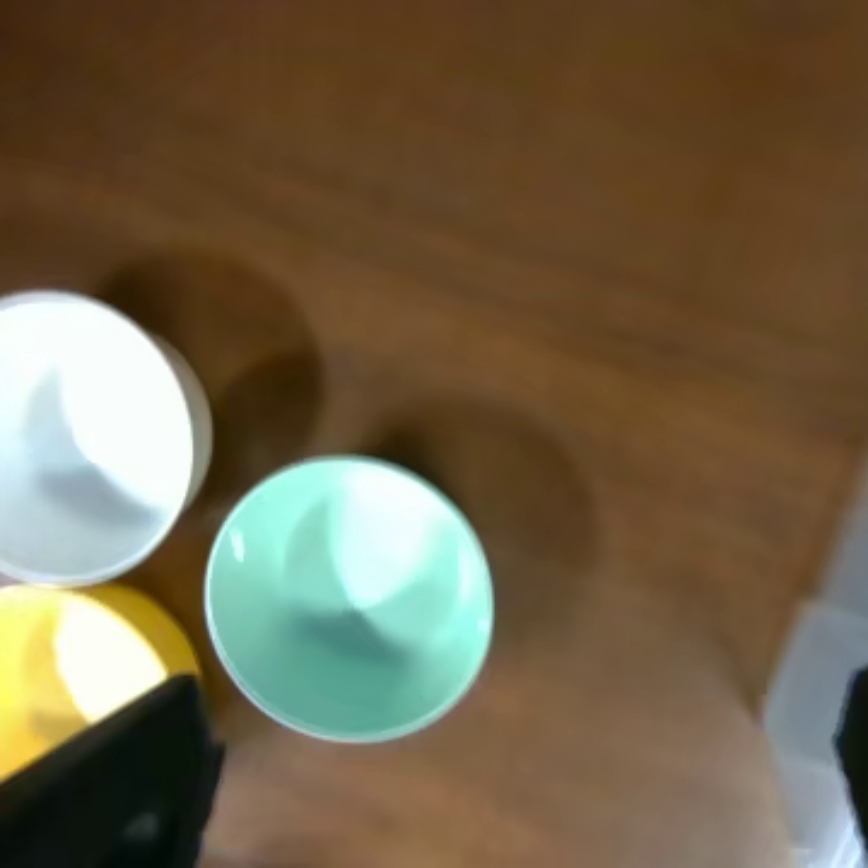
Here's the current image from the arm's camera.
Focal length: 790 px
- Is the green cup positioned to the left or right of the gripper in this frame?
- Left
- How deep is the green cup relative to the fingertips, in the gripper's pointing direction?
- 229 mm
- What's the distance between the gripper's fingertips and the yellow bowl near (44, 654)?
- 374 mm
